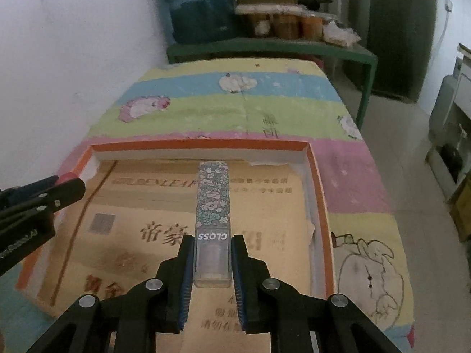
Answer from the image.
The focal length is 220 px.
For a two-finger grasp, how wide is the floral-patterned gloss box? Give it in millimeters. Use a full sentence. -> The true width of the floral-patterned gloss box is 19 mm.
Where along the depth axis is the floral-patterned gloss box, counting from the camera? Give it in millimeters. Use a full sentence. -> The camera depth at the floral-patterned gloss box is 128 mm.
